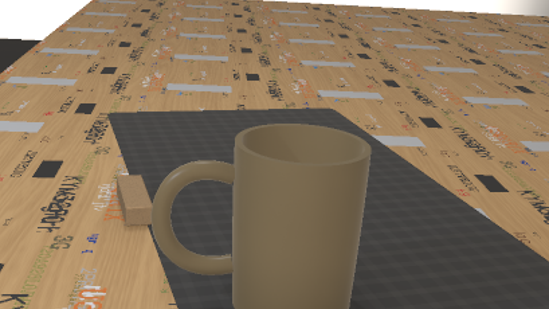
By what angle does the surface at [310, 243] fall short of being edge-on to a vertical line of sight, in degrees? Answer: 2 deg.
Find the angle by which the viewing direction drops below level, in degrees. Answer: 19 deg.
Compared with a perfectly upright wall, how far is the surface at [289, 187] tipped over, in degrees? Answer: 1 deg.
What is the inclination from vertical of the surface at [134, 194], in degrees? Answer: 90 deg.
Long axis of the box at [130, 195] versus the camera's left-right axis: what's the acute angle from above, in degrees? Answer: 73 deg.
